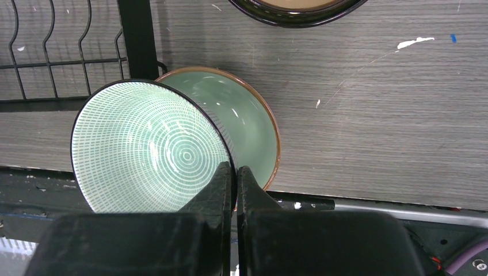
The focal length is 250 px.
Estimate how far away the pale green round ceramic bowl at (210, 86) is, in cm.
18.2
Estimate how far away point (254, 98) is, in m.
0.174
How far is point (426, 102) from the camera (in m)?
0.216
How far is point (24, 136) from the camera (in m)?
0.288
